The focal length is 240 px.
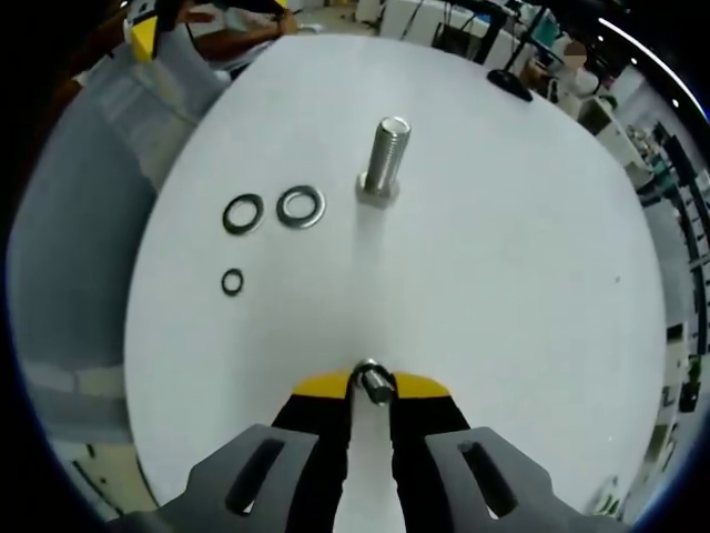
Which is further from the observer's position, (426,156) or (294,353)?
(426,156)

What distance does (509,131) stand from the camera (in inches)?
9.16

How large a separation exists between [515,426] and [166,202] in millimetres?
358

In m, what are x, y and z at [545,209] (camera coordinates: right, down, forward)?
(0.201, -0.068, 0.197)

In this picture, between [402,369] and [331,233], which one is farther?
[331,233]

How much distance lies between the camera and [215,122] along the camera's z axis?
0.18 m

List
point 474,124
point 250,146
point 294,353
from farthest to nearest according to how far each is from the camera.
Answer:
point 474,124, point 250,146, point 294,353

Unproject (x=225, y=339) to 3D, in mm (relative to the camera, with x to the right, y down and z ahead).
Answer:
(-90, 44, 130)

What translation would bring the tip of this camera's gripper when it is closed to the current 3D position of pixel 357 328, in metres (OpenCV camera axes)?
(-0.007, -0.027, 0.017)

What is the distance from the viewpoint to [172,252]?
0.14 m

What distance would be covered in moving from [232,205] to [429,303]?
162 millimetres

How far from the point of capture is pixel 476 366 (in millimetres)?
142

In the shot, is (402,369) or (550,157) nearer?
(402,369)

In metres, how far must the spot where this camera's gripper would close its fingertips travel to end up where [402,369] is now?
0.02

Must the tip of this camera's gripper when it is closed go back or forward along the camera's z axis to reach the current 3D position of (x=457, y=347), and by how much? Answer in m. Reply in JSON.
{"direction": "forward", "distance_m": 0.020}

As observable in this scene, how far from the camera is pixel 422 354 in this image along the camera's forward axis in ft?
0.46

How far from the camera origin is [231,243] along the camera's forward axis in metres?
0.15

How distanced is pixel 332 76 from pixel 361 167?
0.18 meters

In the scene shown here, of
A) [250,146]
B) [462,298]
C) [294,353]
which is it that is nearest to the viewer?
[294,353]

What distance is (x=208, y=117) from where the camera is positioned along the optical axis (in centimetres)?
18.8

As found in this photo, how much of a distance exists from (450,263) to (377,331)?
0.235 ft

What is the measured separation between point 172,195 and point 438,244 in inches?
9.27

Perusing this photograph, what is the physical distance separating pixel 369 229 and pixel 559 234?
0.700ft

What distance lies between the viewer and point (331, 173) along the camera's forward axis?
17.4 cm

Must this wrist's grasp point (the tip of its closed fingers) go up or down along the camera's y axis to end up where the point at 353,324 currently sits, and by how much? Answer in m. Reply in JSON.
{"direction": "up", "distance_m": 0.029}

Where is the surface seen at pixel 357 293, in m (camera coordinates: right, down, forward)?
(-0.003, 0.014, 0.149)

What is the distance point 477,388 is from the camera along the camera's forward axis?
138 mm
